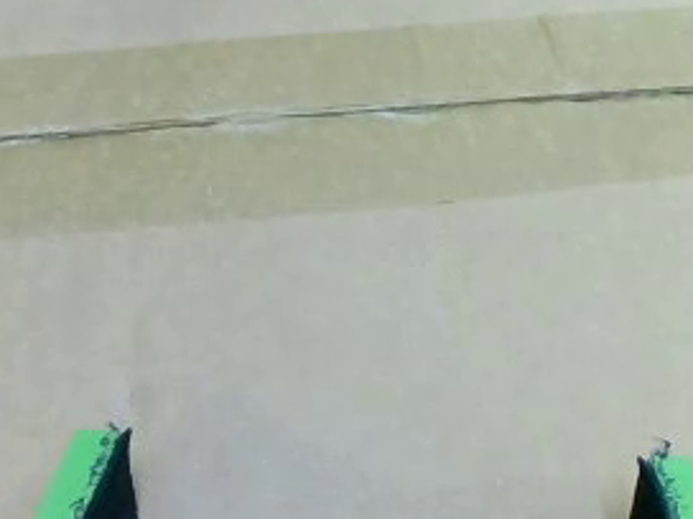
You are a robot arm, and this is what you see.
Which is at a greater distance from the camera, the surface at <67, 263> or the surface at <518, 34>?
The surface at <518, 34>.

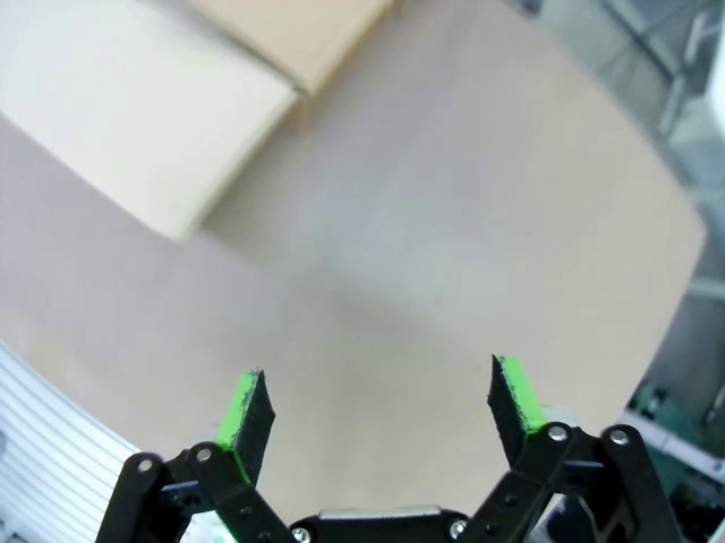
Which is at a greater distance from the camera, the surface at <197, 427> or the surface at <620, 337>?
The surface at <620, 337>.

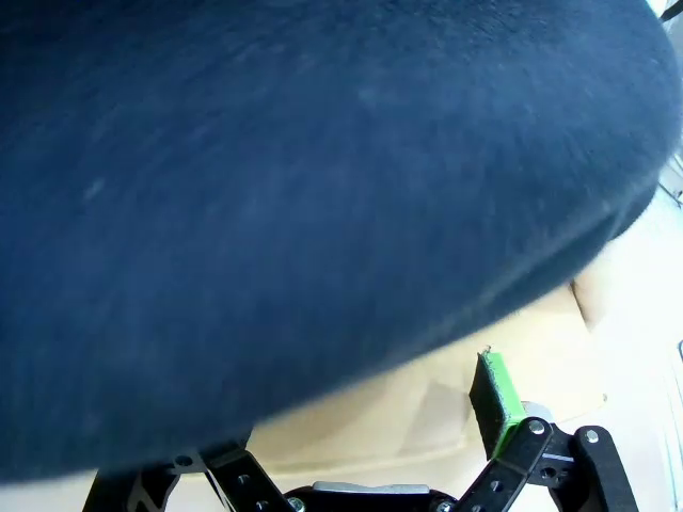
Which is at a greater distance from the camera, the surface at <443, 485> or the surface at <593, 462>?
The surface at <443, 485>.

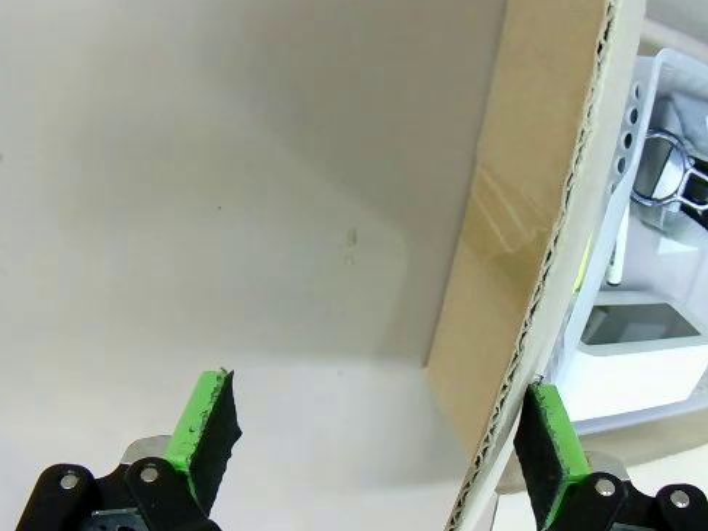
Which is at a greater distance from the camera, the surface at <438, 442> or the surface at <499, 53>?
The surface at <438, 442>.

